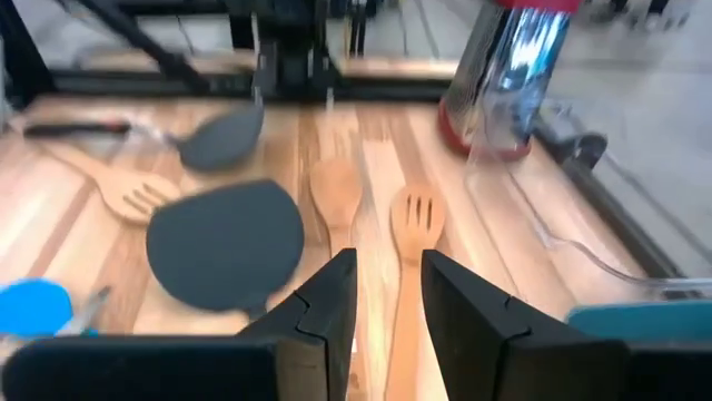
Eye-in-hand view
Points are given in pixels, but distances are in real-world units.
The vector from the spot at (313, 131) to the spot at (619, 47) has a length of 434 cm.
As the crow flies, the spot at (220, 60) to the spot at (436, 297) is 68 cm.
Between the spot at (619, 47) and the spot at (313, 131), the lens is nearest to the spot at (313, 131).
